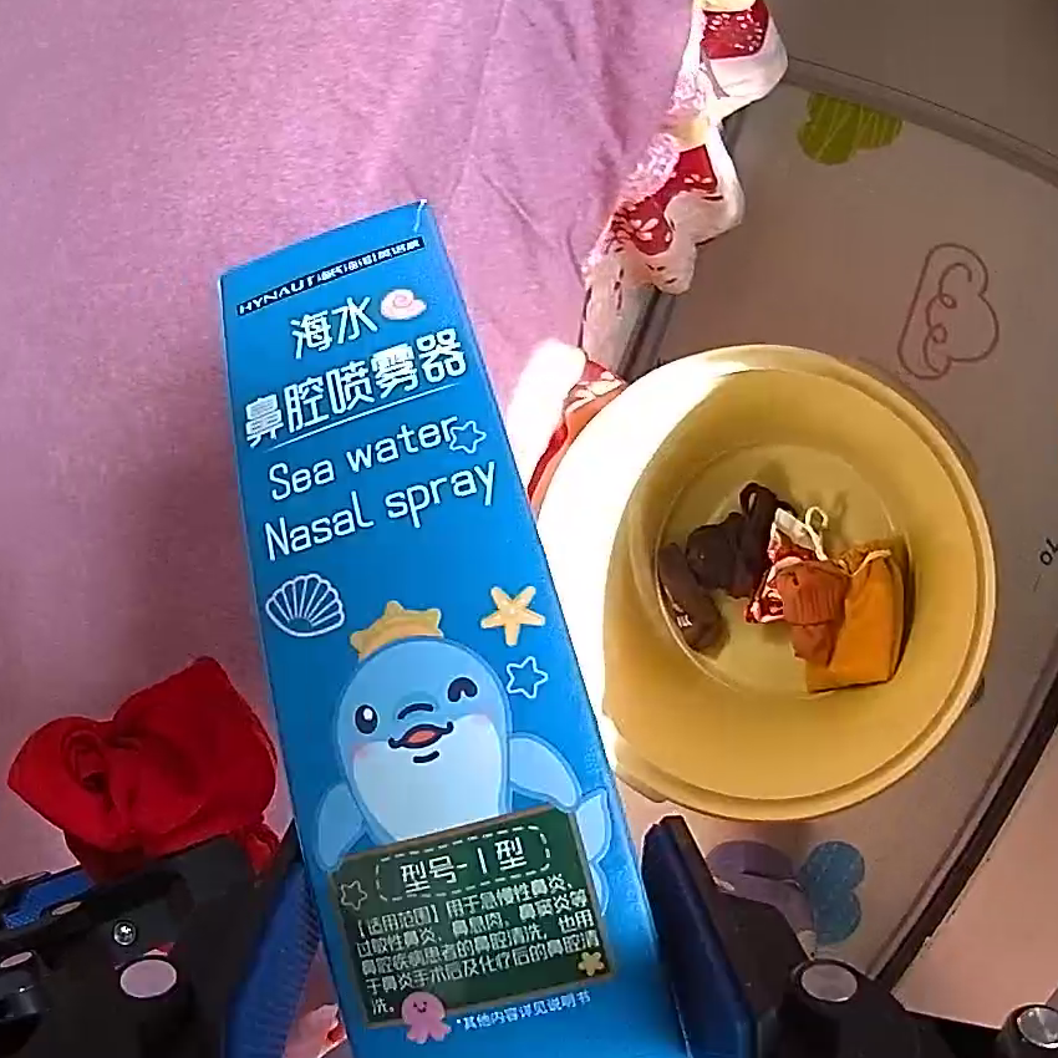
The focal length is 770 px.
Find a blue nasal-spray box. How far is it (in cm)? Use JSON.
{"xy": [518, 1046], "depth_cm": 9.2}
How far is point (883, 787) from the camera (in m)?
0.40
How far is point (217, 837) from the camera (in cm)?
16.1
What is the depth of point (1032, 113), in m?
0.47
